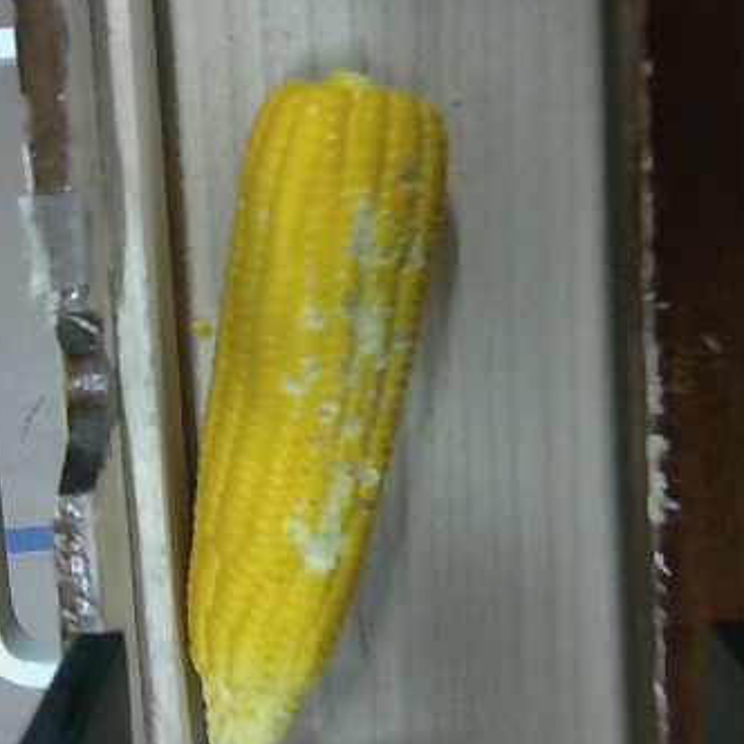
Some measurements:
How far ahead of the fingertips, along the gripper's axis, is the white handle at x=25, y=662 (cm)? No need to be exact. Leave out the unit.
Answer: 10
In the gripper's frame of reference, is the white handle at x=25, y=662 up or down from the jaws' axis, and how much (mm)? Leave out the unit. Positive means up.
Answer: -50
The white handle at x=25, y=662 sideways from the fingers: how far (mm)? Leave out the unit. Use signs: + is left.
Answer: +90
